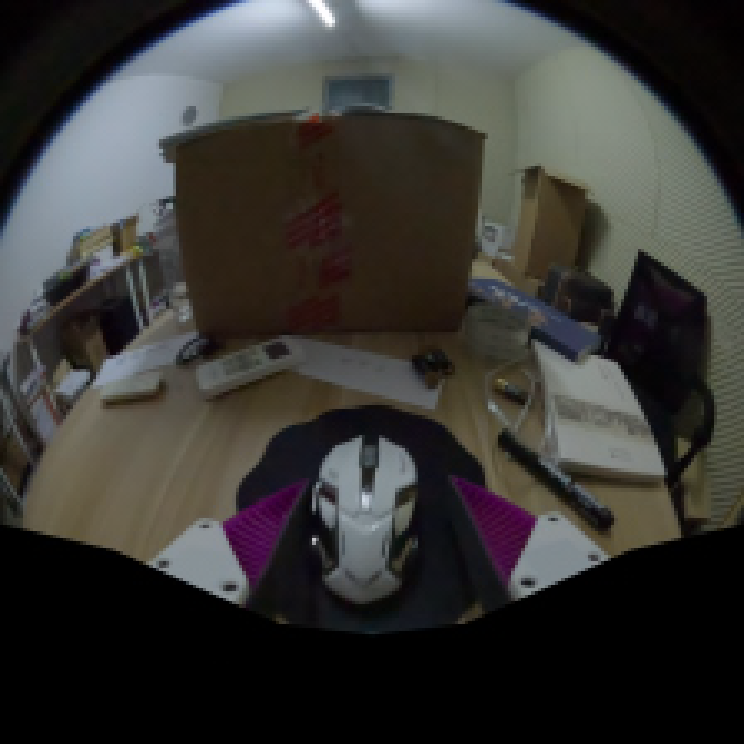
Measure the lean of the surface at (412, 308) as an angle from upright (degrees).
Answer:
2°
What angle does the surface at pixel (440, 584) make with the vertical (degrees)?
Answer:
89°
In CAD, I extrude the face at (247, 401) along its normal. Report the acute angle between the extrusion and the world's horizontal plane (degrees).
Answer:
90°
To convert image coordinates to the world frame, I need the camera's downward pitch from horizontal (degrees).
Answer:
36°
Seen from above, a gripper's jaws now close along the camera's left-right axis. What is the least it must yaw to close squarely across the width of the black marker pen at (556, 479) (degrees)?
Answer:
42°
